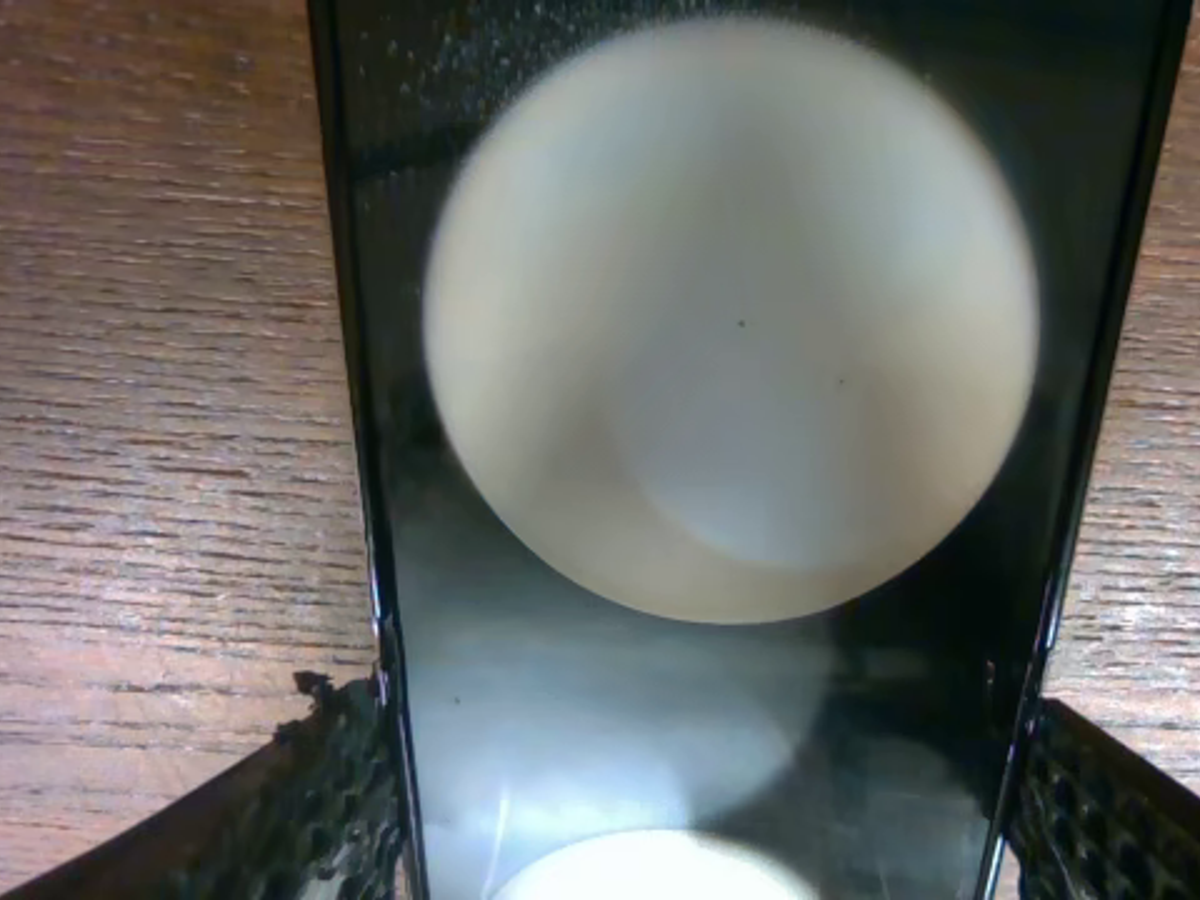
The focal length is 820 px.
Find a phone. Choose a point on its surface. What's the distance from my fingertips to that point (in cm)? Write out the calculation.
Where the fingertips would meet: pixel (713, 738), depth ~ 9.5 cm
Phone: pixel (733, 376), depth ~ 7.9 cm
Ahead = object depth - fingertip depth = 7.9 - 9.5 = -1.6 cm
Right of the fingertips ~ 0.2 cm
Down from the fingertips ~ -4.1 cm
Distance = sqrt(ahead**2 + right**2 + down**2) = sqrt((-1.6)**2 + 0.2**2 + (-4.1)**2) = 4.4 cm
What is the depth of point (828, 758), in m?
0.096
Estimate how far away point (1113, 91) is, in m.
0.073
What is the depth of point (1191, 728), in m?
0.108
